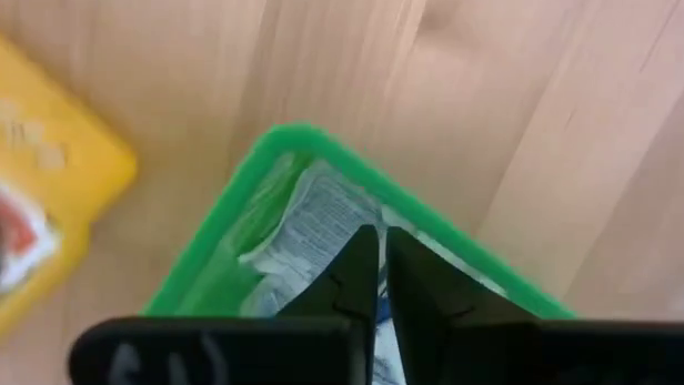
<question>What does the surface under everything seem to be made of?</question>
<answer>Light-coloured wood</answer>
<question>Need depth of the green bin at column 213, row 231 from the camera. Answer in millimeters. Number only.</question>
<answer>124</answer>
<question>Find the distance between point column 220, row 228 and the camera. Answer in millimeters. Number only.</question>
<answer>124</answer>
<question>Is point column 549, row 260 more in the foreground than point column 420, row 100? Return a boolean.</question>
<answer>false</answer>
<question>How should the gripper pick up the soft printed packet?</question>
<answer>Pinch a loose fold of it gently and lift straight up so it clears the rim without tearing.</answer>
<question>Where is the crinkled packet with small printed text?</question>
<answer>It is inside the green container, partly behind the gripper's fingers.</answer>
